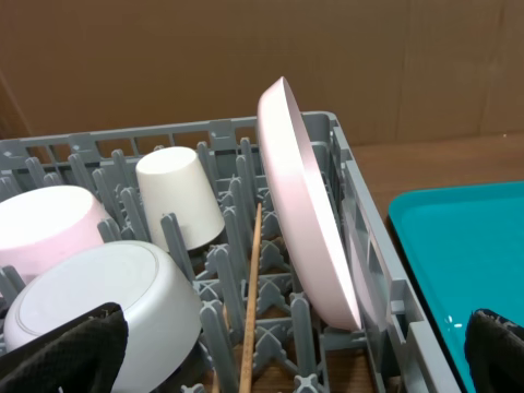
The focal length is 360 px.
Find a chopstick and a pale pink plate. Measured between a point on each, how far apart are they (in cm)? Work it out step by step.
Chopstick: at (249, 331), depth ≈ 25.7 cm
Pale pink plate: at (295, 183), depth ≈ 17.6 cm
Offset in the image plane ≈ 10.9 cm
Depth offset = 25.7 − 17.6 = 8.1 cm
Distance = √(offset in the image plane² + depth offset²) = √(10.9² + 8.1²) = 13.6 cm
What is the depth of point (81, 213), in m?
0.303
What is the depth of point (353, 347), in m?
0.265
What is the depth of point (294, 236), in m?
0.179
